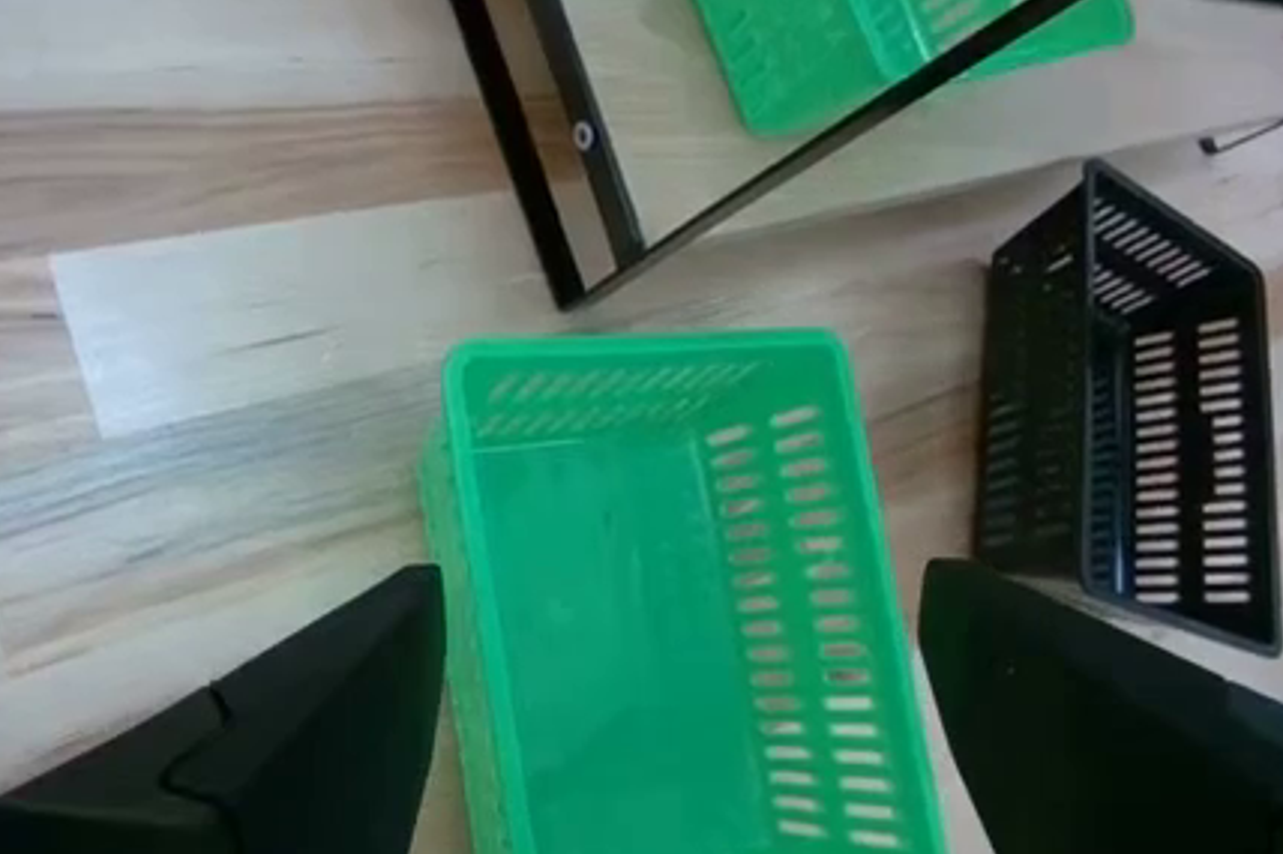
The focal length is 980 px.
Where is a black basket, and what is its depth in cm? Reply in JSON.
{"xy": [1128, 456], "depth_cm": 39.2}
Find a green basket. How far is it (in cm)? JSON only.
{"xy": [699, 798], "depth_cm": 27.7}
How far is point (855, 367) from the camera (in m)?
0.34
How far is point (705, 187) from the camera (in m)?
0.26
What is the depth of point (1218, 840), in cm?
6.3
